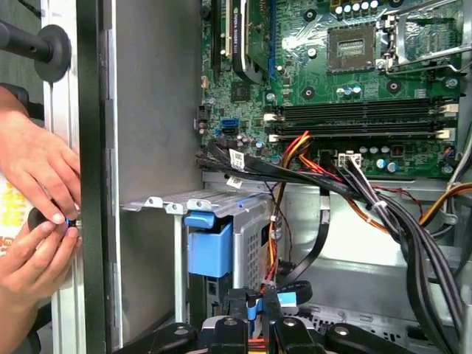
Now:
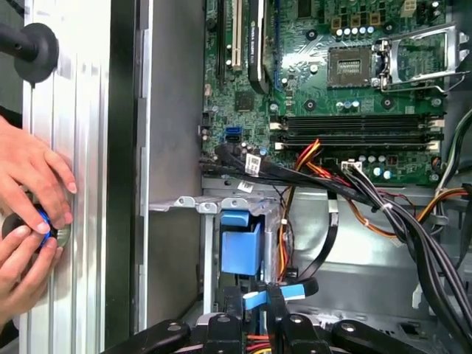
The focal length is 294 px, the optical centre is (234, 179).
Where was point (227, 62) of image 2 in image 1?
[221, 51]
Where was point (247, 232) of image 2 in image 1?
[213, 234]
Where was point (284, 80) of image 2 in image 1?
[279, 68]
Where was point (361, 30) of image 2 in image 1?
[364, 6]
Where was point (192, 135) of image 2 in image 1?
[187, 129]
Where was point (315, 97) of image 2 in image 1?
[314, 84]
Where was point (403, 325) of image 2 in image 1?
[410, 329]
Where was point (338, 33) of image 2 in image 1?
[338, 11]
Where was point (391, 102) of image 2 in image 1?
[398, 85]
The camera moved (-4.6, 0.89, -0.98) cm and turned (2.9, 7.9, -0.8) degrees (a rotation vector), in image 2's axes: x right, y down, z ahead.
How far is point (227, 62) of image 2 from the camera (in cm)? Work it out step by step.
Match in image 1: (221, 51)
Lens distortion: small
Corrected for the turn = (221, 51) rotated by (-2.9, -7.9, 0.8) degrees = (182, 66)
Disparity in x = 182 − 227 = -45 px
Pixels from centre = 182 − 234 = -52 px
Depth = (focal length × move right − pixels from centre × move ahead) / disparity = (294 × (-4.6) − (-52) × (-0.98)) / (-45) = (-1352.4 − 50.96) / (-45) = -1403.36 / (-45) = 31.2 cm
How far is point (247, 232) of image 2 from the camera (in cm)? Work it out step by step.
Match in image 1: (213, 234)
Lens distortion: small
Corrected for the turn = (213, 234) rotated by (-2.9, -7.9, 0.8) degrees = (170, 250)
Disparity in x = 170 − 247 = -77 px
Pixels from centre = 170 − 234 = -64 px
Depth = (focal length × move right − pixels from centre × move ahead) / disparity = (294 × (-4.6) − (-64) × (-0.98)) / (-77) = (-1352.4 − 62.72) / (-77) = -1415.12 / (-77) = 18.4 cm
